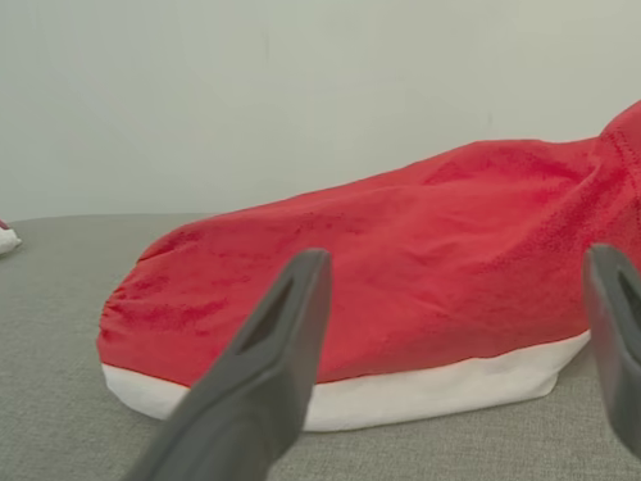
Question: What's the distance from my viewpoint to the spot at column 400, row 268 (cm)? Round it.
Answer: 29 centimetres

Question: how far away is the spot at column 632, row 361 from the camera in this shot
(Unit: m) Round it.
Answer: 0.08 metres

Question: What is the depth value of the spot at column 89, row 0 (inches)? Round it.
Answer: 31 inches

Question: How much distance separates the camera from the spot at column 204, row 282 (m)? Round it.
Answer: 0.37 metres

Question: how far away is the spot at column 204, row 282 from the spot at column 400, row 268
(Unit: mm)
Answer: 128 millimetres

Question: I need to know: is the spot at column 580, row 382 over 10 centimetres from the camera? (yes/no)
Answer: Yes

